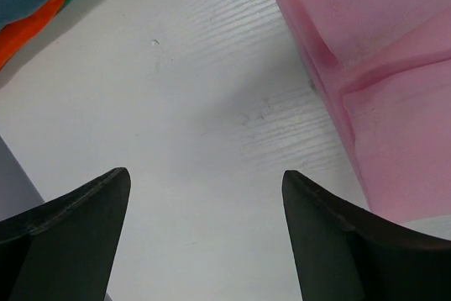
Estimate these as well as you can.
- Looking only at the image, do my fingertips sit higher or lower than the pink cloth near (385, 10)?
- lower
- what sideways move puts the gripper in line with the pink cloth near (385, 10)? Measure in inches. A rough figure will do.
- right by 4 in
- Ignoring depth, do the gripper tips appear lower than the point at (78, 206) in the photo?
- no
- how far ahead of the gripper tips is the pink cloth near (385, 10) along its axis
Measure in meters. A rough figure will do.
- 0.07 m
